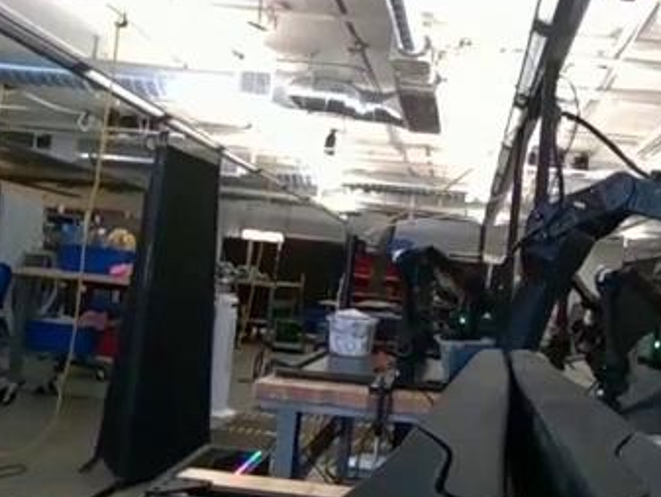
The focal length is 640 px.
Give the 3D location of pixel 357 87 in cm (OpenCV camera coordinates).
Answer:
(24.2, -130.6, 527.0)

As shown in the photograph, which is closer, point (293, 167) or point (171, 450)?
point (171, 450)

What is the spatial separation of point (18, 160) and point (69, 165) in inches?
16.21

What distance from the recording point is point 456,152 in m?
5.543

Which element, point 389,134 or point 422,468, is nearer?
point 422,468

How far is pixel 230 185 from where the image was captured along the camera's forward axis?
6033mm

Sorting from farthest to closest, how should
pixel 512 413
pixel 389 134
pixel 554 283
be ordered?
pixel 389 134
pixel 554 283
pixel 512 413

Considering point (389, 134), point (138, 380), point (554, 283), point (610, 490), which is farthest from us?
point (389, 134)

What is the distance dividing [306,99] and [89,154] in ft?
6.862

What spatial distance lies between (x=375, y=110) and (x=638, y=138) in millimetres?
2186

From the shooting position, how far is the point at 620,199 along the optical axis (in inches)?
24.58

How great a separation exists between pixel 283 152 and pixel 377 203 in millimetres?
949

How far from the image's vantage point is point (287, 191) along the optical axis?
5.920m

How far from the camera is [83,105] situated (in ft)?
20.093

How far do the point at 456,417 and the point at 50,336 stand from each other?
19.259ft

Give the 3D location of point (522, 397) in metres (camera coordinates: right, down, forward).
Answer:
(0.026, 0.020, 0.081)

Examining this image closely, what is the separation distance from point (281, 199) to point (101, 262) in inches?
61.81

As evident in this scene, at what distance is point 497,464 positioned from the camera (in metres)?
0.063

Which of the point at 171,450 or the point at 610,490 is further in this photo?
the point at 171,450

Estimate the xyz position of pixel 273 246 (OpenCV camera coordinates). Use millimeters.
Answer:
(-464, -13, 5722)

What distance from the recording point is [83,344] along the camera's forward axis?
17.936 feet

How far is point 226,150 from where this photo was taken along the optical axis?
597.3 centimetres

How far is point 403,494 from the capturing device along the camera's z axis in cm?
5.7
